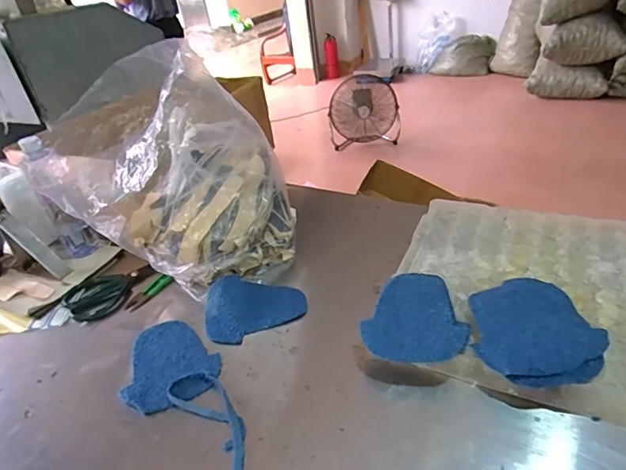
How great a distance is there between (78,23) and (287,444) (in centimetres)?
105.4

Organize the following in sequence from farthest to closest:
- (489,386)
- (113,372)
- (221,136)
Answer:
(221,136)
(113,372)
(489,386)

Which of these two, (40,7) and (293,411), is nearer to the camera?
(293,411)

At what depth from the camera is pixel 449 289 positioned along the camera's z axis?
660mm

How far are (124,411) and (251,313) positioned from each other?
21.5cm

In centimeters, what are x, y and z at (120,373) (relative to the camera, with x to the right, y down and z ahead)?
(-26.8, 19.3, 62.3)

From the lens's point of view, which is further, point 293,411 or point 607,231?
point 607,231

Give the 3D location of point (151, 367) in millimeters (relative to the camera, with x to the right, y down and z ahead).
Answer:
(-225, 185, 626)

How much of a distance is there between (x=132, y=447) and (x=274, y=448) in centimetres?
17.2

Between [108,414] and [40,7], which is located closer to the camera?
[108,414]

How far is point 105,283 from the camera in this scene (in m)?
0.809

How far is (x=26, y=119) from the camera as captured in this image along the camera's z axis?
3.696 feet

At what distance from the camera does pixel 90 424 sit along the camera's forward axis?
0.557 metres

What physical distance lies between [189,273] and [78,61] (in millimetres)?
681

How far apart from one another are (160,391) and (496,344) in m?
0.429

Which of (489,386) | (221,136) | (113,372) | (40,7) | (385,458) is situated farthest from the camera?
(40,7)

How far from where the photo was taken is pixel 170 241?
28.92 inches

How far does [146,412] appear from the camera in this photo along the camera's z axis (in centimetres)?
56.4

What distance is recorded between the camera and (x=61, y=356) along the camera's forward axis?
0.679 metres

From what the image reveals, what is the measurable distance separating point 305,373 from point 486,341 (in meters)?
0.231

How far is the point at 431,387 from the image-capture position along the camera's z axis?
0.545 metres

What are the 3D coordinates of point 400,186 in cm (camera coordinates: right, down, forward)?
(45.6, -25.5, 233.9)

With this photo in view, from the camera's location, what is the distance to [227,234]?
28.63 inches
